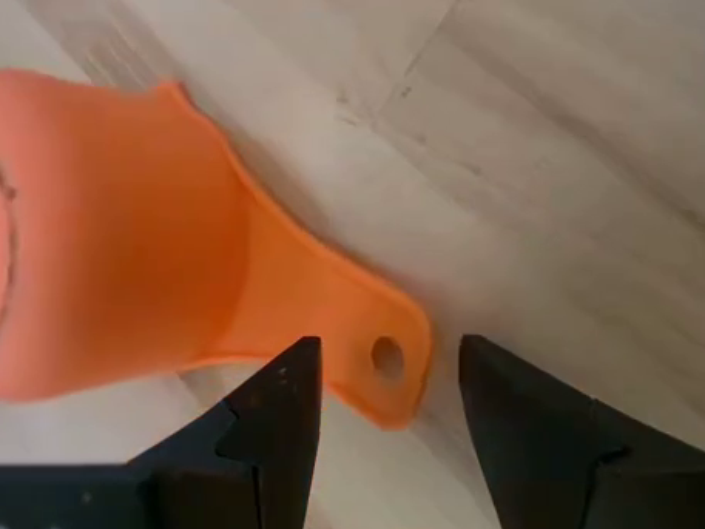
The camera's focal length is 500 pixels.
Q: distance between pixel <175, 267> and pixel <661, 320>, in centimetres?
The distance of pixel <175, 267> from pixel <661, 320> is about 9.5 centimetres.

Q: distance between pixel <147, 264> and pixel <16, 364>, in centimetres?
The distance of pixel <147, 264> from pixel <16, 364> is about 3.1 centimetres.

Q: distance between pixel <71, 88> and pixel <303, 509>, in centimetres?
The distance of pixel <71, 88> from pixel <303, 509> is about 9.7 centimetres.

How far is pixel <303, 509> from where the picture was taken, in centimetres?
Pixel <303, 509> sits 8.1 centimetres from the camera.

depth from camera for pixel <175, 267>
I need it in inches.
Pixel <175, 267> is at a depth of 4.3 inches.

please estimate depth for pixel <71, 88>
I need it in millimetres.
Pixel <71, 88> is at a depth of 107 millimetres.

